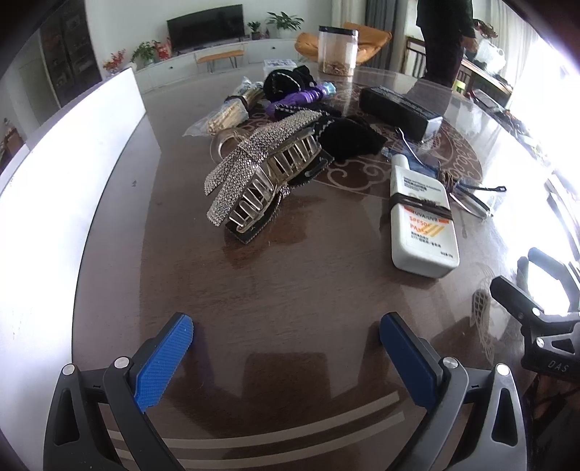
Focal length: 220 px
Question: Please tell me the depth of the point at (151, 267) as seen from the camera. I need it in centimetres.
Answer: About 13.1 centimetres

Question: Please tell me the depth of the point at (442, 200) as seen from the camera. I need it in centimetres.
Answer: About 13.5 centimetres

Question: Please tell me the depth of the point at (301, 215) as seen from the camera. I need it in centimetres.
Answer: About 14.9 centimetres

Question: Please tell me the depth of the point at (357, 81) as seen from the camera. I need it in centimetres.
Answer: About 33.4 centimetres

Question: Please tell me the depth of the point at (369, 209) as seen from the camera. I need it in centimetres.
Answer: About 15.3 centimetres

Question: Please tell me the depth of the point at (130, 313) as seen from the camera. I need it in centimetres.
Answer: About 11.4 centimetres

